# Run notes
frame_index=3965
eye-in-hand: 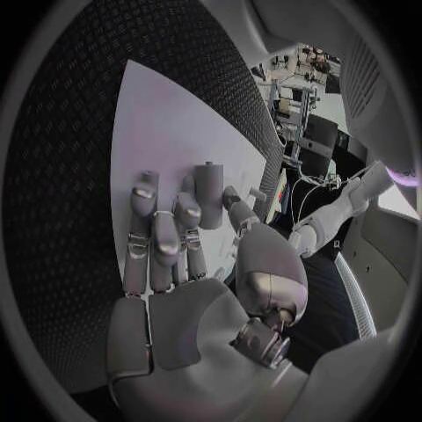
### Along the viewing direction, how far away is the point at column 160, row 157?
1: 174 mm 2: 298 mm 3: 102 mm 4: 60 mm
3

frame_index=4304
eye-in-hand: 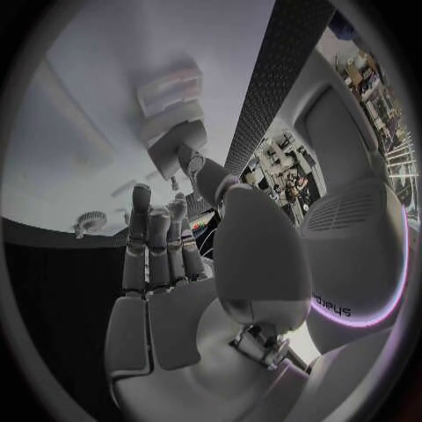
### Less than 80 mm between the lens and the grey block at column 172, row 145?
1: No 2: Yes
1

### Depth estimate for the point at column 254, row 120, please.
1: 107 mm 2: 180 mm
2

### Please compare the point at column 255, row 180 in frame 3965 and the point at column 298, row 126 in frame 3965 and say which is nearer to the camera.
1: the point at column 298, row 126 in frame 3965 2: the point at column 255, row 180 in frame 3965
2

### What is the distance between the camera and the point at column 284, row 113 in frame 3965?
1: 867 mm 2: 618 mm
1

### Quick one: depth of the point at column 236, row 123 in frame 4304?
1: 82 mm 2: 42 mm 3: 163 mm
3

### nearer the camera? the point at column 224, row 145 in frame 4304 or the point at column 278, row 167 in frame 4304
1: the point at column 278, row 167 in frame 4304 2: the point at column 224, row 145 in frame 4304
2

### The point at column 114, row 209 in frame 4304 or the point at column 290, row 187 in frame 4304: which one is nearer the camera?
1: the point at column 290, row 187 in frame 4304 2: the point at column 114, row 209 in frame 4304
2

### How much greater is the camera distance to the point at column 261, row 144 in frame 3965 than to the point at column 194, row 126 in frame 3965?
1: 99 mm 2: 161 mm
2

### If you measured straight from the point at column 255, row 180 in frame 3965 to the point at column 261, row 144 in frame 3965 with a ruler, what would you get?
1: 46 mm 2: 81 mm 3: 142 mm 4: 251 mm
2

